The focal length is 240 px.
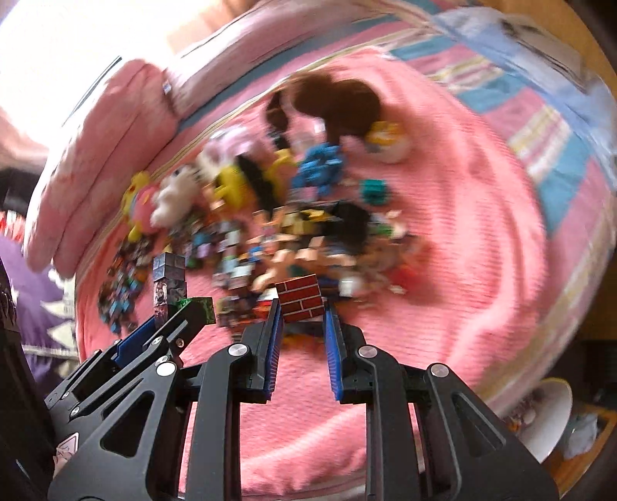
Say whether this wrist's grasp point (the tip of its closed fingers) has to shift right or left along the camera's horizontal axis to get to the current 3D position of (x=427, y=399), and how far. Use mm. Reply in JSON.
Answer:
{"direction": "right", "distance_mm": 39}

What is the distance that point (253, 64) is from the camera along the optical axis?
0.53m

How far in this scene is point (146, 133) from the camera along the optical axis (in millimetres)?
473

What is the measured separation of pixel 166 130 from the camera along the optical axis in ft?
1.68

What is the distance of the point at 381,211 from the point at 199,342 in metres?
0.34

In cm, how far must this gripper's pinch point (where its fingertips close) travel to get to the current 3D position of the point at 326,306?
1.8

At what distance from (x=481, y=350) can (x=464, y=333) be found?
3.2 centimetres

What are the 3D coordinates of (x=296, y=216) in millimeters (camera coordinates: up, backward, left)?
(44, -324, 12)

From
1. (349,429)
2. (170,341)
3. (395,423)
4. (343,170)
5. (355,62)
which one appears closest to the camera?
(395,423)

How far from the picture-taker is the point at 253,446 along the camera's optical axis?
0.807ft

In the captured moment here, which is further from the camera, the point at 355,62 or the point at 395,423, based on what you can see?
the point at 355,62

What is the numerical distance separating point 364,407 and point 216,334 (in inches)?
9.40

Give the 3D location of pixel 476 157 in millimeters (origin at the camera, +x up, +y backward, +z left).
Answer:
(139, -276, -261)

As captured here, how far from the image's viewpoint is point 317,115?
320 millimetres

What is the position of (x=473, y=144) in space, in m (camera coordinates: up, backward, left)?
(0.164, -0.283, -0.267)

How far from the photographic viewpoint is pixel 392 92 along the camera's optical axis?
14.66 inches

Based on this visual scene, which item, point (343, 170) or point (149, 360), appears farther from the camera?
point (343, 170)

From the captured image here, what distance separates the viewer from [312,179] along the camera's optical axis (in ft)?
1.09

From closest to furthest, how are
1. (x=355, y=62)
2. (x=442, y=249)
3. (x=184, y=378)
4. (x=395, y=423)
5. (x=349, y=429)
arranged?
1. (x=395, y=423)
2. (x=184, y=378)
3. (x=349, y=429)
4. (x=442, y=249)
5. (x=355, y=62)

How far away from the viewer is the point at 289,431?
0.794ft

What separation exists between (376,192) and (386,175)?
0.166 feet

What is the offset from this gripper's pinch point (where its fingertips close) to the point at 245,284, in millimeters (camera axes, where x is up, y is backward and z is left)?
(-10, -164, 77)

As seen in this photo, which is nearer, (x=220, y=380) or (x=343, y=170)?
(x=220, y=380)

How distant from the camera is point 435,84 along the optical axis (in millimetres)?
346

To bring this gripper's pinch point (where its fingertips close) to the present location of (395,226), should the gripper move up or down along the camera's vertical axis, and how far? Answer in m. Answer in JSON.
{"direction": "up", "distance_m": 0.063}

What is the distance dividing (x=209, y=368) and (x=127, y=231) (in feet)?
2.06

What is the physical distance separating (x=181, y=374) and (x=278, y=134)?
0.42 metres
